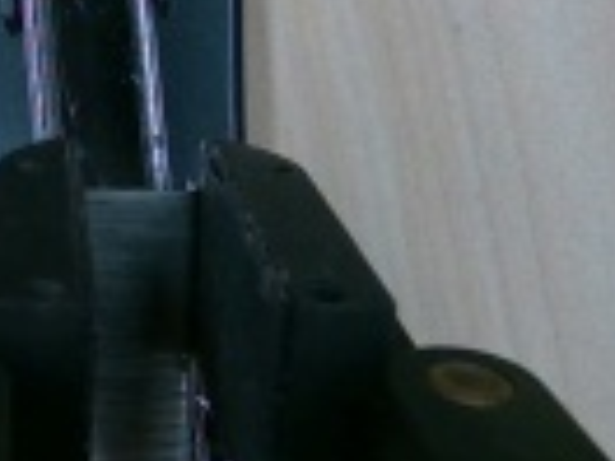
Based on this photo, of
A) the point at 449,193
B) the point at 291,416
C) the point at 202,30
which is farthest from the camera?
the point at 449,193

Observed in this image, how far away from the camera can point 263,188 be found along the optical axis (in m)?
0.095

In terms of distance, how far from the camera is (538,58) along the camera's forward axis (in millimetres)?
178

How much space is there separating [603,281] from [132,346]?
0.098 m

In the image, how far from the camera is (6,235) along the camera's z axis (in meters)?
0.082

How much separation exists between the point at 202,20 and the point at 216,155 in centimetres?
5.5

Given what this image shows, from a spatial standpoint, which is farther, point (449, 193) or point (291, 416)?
point (449, 193)

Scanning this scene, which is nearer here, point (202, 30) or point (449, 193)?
point (202, 30)

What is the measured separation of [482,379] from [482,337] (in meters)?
0.098

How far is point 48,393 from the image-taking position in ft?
0.246

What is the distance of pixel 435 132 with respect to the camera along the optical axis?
17.5 centimetres

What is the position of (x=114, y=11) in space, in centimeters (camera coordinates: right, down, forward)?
(-2.5, -2.8, 12.8)

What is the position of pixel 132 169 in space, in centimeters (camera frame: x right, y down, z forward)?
(-1.9, -0.7, 11.0)

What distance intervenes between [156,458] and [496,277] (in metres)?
0.084

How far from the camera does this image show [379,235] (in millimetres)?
173

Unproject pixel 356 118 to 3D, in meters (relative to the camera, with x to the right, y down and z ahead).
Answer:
(0.007, -0.018, 0.173)

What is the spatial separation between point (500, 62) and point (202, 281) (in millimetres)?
92

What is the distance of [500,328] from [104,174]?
0.284 feet

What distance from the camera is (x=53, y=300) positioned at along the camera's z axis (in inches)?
2.91

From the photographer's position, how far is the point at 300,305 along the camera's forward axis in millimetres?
77

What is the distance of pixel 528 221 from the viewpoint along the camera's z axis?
17.7 centimetres

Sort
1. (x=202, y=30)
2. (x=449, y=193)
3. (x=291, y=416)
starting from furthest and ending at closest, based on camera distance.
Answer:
(x=449, y=193) → (x=202, y=30) → (x=291, y=416)
